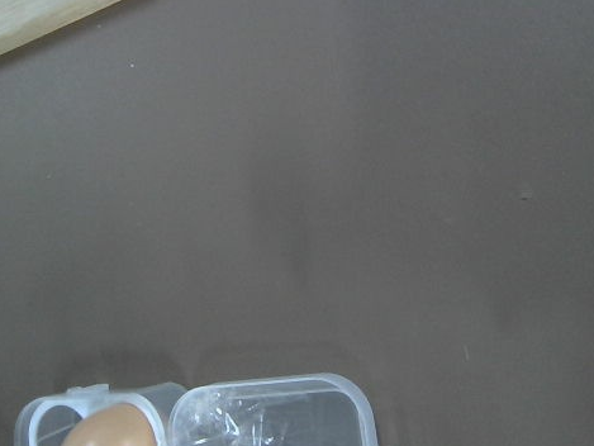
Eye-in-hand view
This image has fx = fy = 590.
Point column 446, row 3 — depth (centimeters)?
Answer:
27 cm
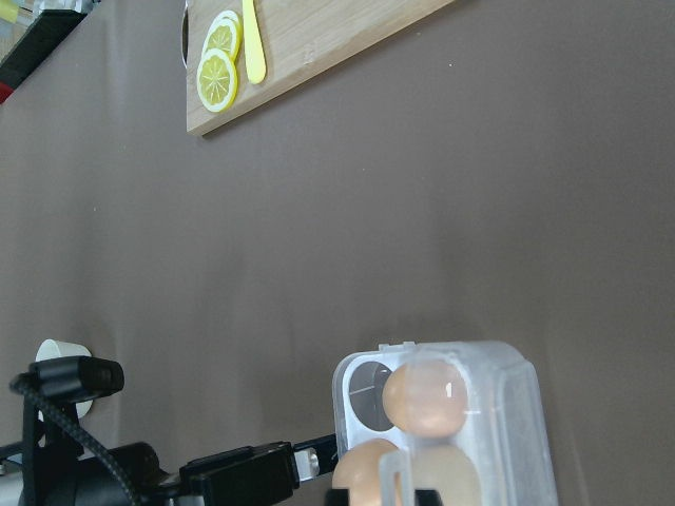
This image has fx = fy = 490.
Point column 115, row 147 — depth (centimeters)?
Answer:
68 cm
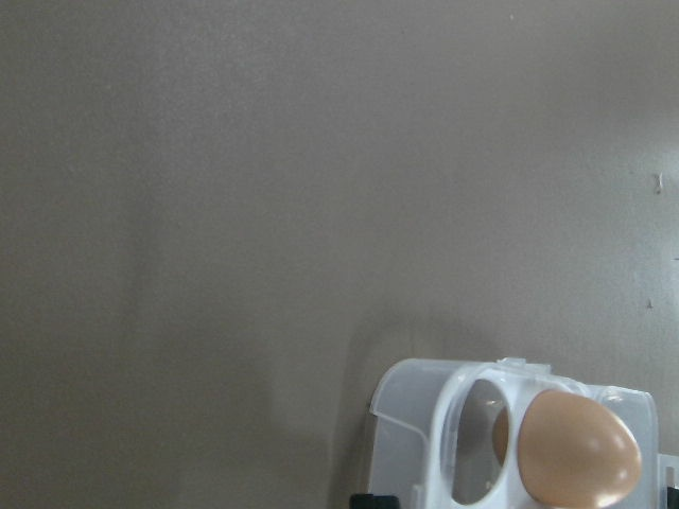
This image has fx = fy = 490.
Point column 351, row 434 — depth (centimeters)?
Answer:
17 cm
